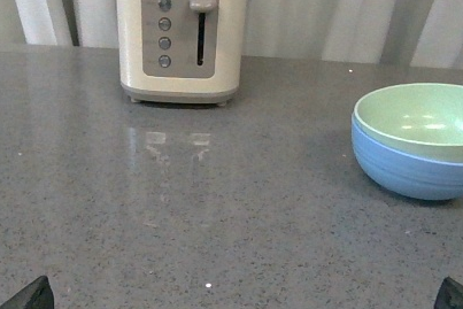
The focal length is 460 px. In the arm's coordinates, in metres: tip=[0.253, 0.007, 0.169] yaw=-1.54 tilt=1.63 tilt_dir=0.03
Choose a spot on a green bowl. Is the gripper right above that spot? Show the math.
Green bowl: at (446, 122)
Spot straight below the gripper: below the picture
Offset right in the picture ≈ 0.242 m
Offset up in the picture ≈ 0.360 m
Picture right, in the arm's axes = (cos(yaw), sin(yaw)) = (cos(-1.54), sin(-1.54)) = (0.031, -1.000)
Picture up, in the arm's axes = (-sin(yaw), cos(yaw)) = (1.000, 0.031)
Move = offset right × picture right + offset up × picture up = 0.242 × (0.031, -1.000) + 0.360 × (1.000, 0.031) = (0.368, -0.231) m
Goal = tip + move = (0.253, 0.007) + (0.368, -0.231) = (0.621, -0.224) m
Distance to move = √(0.368² + (-0.231)²) = 0.434 m
Lined up (within 0.02 m)? 0.434 ≥ 0.02, so no
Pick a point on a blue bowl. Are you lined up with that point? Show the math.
Blue bowl: at (413, 176)
Spot straight below the gripper: below the picture
Offset right in the picture ≈ 0.171 m
Offset up in the picture ≈ 0.263 m
Picture right, in the arm's axes = (cos(yaw), sin(yaw)) = (cos(-1.54), sin(-1.54)) = (0.031, -1.000)
Picture up, in the arm's axes = (-sin(yaw), cos(yaw)) = (1.000, 0.031)
Move = offset right × picture right + offset up × picture up = 0.171 × (0.031, -1.000) + 0.263 × (1.000, 0.031) = (0.268, -0.163) m
Goal = tip + move = (0.253, 0.007) + (0.268, -0.163) = (0.521, -0.156) m
Distance to move = √(0.268² + (-0.163)²) = 0.314 m
Lined up (within 0.02 m)? 0.314 ≥ 0.02, so no
